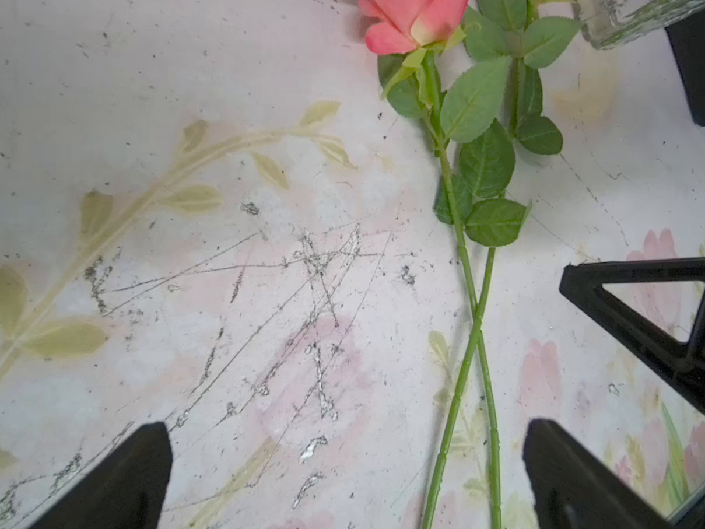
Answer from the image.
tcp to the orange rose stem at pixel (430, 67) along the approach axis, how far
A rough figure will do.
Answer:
The orange rose stem at pixel (430, 67) is 0.21 m ahead.
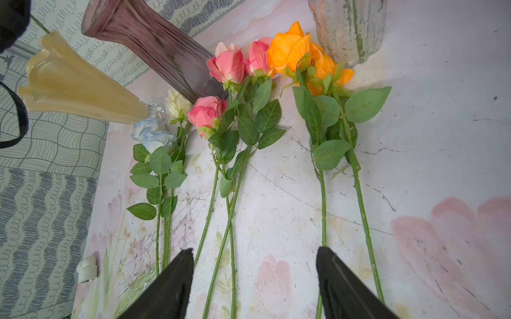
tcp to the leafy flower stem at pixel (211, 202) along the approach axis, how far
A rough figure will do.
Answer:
The leafy flower stem at pixel (211, 202) is 0.20 m ahead.
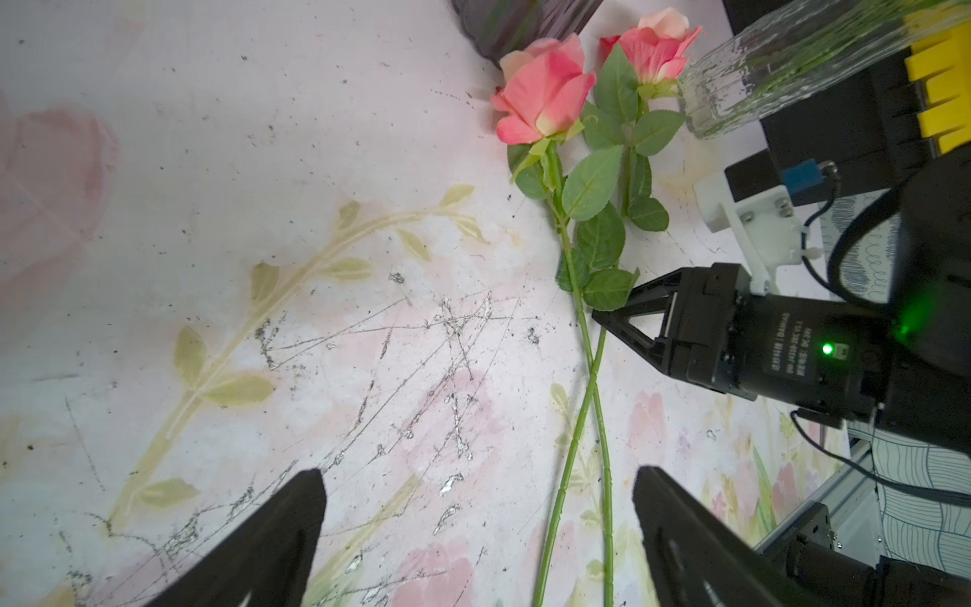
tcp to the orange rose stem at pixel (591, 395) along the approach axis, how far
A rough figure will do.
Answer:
The orange rose stem at pixel (591, 395) is 0.15 m ahead.
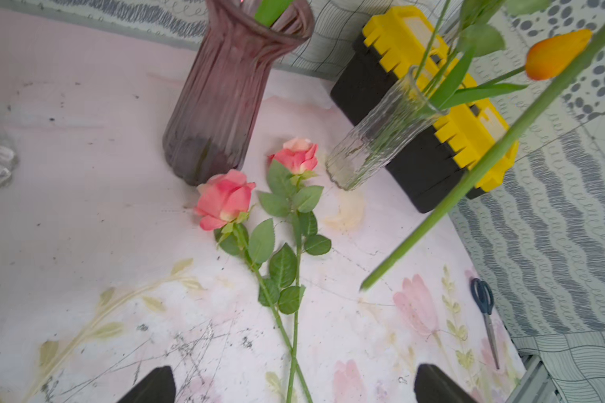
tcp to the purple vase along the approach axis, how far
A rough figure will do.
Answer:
The purple vase is 0.23 m ahead.
